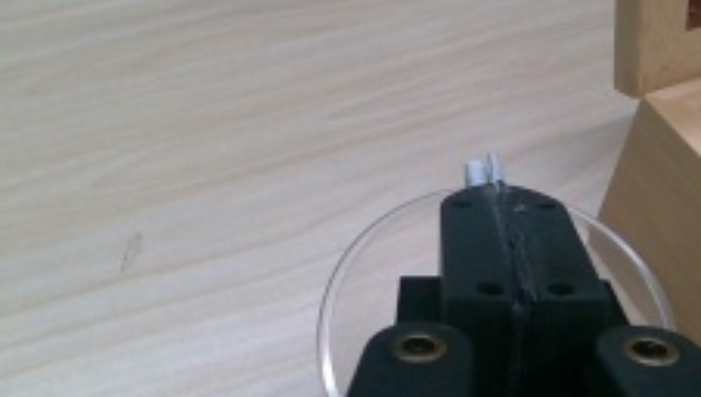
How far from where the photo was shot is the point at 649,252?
0.215 metres

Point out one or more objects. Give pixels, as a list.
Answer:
- tea bag (488, 169)

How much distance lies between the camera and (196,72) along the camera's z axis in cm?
32.8

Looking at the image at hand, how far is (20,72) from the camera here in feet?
1.098

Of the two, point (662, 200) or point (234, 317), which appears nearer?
point (662, 200)

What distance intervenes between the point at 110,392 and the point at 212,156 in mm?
106

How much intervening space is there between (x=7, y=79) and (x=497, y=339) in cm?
31.4

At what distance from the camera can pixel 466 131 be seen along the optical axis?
29.3cm

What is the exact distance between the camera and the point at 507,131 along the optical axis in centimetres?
29.2

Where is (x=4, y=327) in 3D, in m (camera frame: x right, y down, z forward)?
(-0.116, 0.044, 0.243)

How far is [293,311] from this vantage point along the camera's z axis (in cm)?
23.9

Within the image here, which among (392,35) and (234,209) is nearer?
(234,209)

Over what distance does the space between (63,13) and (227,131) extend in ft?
0.429

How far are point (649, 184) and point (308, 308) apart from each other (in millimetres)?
123

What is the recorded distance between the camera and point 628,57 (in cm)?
19.6

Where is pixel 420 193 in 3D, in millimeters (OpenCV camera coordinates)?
(29, -2, 272)

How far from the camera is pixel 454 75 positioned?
0.319m

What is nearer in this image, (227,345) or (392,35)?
(227,345)
